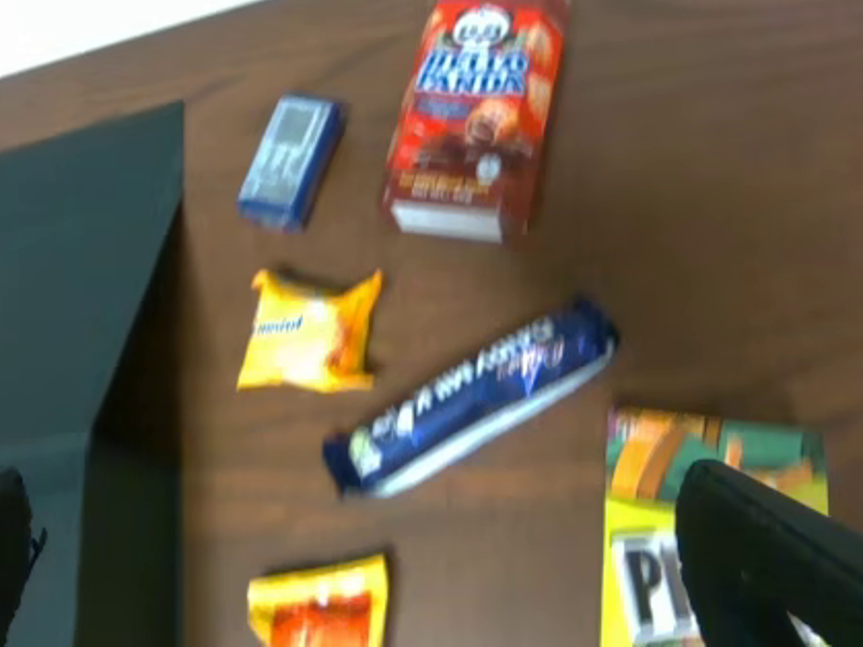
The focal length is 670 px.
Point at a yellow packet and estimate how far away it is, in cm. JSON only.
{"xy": [309, 326], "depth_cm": 32.9}
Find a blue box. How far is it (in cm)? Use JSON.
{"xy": [303, 128], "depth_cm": 38.6}
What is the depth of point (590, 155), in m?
0.355
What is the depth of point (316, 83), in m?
0.427
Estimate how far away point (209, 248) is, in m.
0.401
